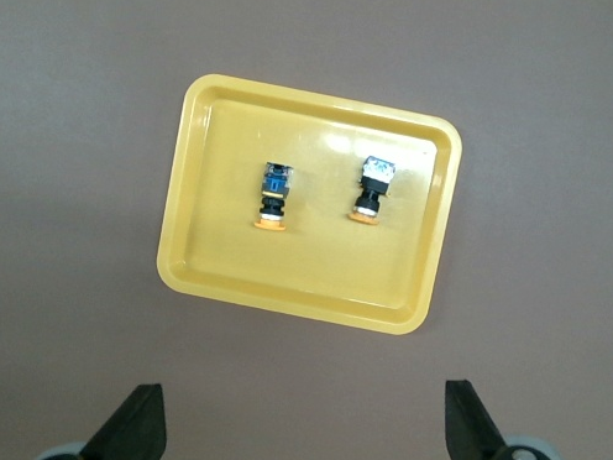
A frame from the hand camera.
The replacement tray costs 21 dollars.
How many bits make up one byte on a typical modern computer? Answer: Eight bits
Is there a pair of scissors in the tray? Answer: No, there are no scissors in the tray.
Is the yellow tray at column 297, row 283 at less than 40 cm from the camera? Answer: No.
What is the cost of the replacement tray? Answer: 21 dollars
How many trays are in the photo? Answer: There is one tray.
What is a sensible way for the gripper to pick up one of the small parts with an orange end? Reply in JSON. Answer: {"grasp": "close the fingers gently across the narrow sides of the body", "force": "light", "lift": "straight up, clear of the tray rim"}
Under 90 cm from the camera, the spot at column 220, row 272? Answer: Yes.
